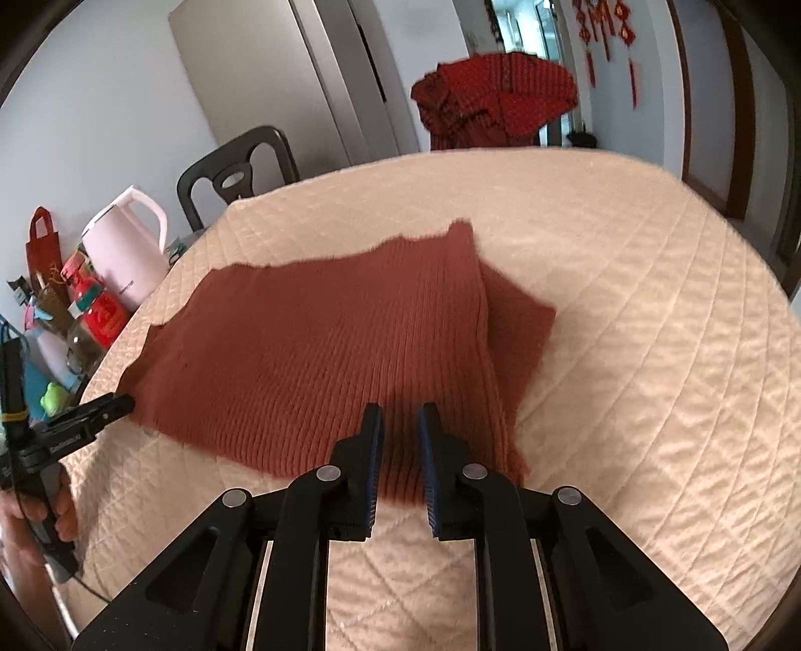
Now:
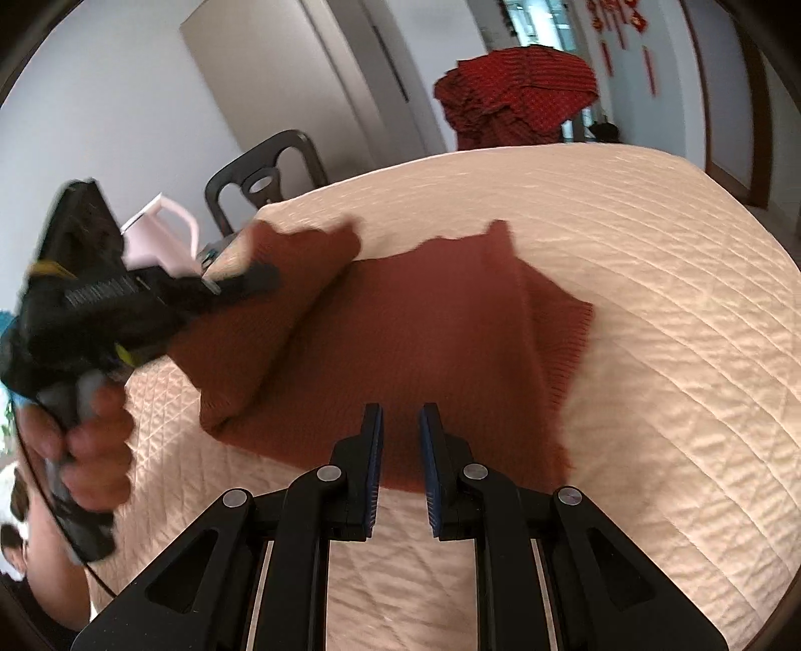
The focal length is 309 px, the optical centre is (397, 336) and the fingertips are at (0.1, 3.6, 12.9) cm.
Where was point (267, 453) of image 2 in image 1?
[223, 454]
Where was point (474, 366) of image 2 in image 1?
[430, 367]
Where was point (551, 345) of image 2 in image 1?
[512, 346]
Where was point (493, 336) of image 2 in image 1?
[450, 336]
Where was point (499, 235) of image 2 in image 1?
[461, 235]
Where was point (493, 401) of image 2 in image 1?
[448, 403]
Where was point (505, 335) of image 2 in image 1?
[466, 336]
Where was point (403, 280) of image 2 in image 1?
[363, 278]
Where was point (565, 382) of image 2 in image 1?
[525, 384]
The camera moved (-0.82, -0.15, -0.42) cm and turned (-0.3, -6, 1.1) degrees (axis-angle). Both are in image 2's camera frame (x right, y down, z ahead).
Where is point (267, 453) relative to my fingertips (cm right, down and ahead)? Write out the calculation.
Match in image 1: (223, 454)
Lens distortion: too large to triangulate
Depth ≈ 16.8 cm
Right of the camera ≈ -8.0 cm
Down from the camera ≈ 7.2 cm
Offset = (right, down, depth) − fingertips = (-8.0, 7.2, 16.8) − (0.1, 3.6, 12.9) = (-8.1, 3.6, 3.9) cm
Between the fingers? no
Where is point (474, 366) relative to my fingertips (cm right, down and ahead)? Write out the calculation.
Match in image 1: (430, 367)
Lens distortion: too large to triangulate
Depth ≈ 15.0 cm
Right of the camera = (x − centre x) × depth ÷ focal length = (474 − 397) × 15.0 ÷ 309 = 3.7 cm
Down from the camera = (y − centre y) × depth ÷ focal length = (366 − 336) × 15.0 ÷ 309 = 1.5 cm
Offset = (right, down, depth) − fingertips = (3.7, 1.5, 15.0) − (0.1, 3.6, 12.9) = (3.6, -2.1, 2.1) cm
Between the fingers? no
